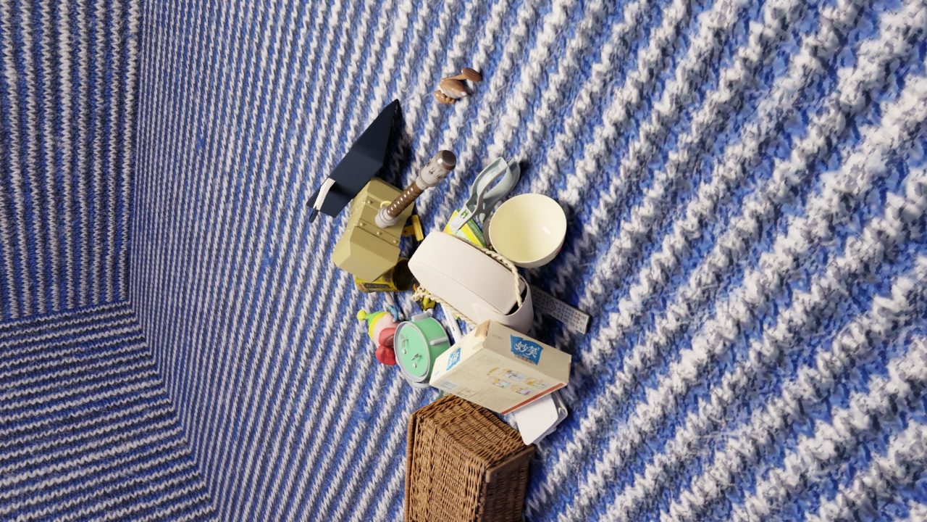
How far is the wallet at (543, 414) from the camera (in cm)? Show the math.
Endpoints: (518, 430), (565, 407)
Physical span ≈ 8.9 cm
Span in the image = sqrt((565 - 518)^2 + (430 - 407)^2) = 52 px
Focal length ≈ 660 px
Distance from the camera = focal length * physical span / span in the image = 660 * 8.9 / 52 = 113.0 cm
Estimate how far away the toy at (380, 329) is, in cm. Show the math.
Endpoints: (363, 309), (390, 365)
Physical span ≈ 13.3 cm
Span in the image = sqrt((390 - 363)^2 + (365 - 309)^2) = 62 px
Distance from the camera = focal length * physical span / span in the image = 660 * 13.3 / 62 = 141.6 cm
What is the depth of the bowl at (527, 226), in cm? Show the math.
Endpoints: (487, 230), (566, 230)
Physical span ≈ 12.3 cm
Span in the image = 566 - 487 = 79 px
Distance from the camera = focal length * physical span / span in the image = 660 * 12.3 / 79 = 102.8 cm
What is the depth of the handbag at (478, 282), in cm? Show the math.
Endpoints: (418, 246), (532, 322)
Physical span ≈ 22.1 cm
Span in the image = sqrt((532 - 418)^2 + (322 - 246)^2) = 137 px
Distance from the camera = focal length * physical span / span in the image = 660 * 22.1 / 137 = 106.5 cm
